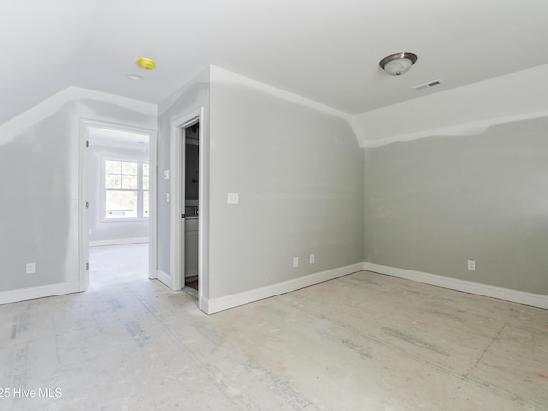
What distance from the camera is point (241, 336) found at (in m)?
2.32

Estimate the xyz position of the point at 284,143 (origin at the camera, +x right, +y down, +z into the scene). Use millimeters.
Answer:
(134, -753, 3433)

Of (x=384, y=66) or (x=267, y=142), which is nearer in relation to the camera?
(x=384, y=66)

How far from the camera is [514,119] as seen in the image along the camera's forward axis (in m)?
3.08

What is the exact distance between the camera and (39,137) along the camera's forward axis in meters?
3.21

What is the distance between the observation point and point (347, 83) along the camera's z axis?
10.3ft

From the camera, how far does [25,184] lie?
10.3ft

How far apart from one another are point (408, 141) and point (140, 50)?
3.48 metres

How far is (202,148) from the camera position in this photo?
292 centimetres

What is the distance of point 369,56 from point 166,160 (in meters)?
2.75

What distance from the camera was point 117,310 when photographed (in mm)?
2875

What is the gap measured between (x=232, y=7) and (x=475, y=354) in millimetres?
3018

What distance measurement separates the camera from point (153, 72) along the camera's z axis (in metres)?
2.96

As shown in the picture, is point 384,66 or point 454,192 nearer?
point 384,66

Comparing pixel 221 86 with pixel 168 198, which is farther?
pixel 168 198

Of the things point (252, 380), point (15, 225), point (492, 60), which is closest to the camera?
point (252, 380)

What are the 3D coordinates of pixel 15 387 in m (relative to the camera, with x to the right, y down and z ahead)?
(-1.52, 1.08, 1.72)

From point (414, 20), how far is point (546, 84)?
1.83 meters

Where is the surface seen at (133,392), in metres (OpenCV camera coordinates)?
(-0.81, 1.08, 1.66)

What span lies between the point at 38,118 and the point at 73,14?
1879 mm

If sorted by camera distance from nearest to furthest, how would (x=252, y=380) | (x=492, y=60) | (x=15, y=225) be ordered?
(x=252, y=380)
(x=492, y=60)
(x=15, y=225)

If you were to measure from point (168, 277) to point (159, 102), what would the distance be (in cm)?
237

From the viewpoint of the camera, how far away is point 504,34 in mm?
2155
